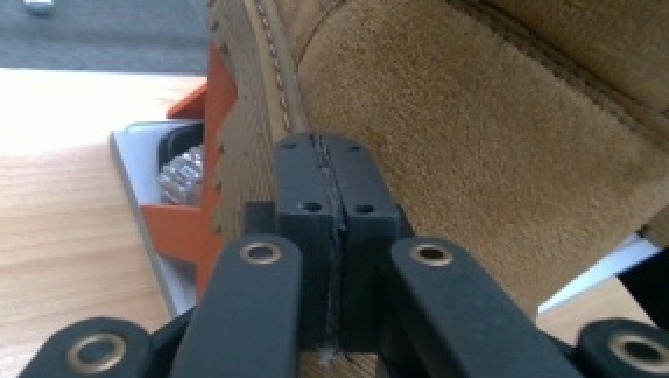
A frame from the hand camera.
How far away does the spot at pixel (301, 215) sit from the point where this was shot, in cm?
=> 8.2
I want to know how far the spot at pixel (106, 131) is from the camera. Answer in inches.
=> 14.5
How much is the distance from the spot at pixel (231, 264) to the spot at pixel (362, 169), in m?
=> 0.037
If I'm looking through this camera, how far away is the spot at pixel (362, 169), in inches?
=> 3.9
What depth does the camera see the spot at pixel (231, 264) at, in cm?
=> 7.2
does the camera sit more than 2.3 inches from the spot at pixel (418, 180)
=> yes
